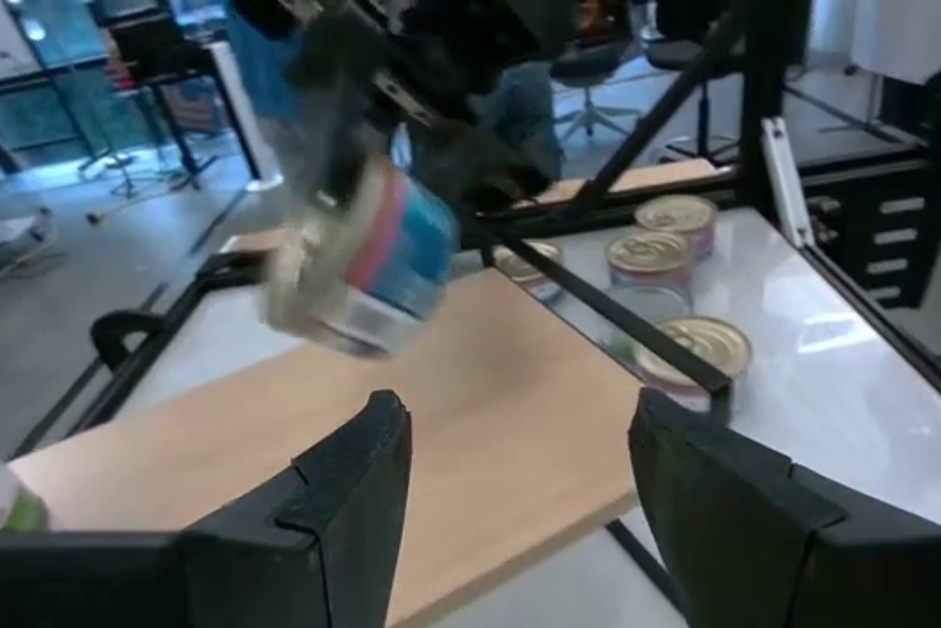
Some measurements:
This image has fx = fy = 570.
Do you know how far the fingertips are from the blue-and-red-labelled tin located at (x=357, y=284) (centimetres)? Answer in JSON. Answer: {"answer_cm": 10.6}
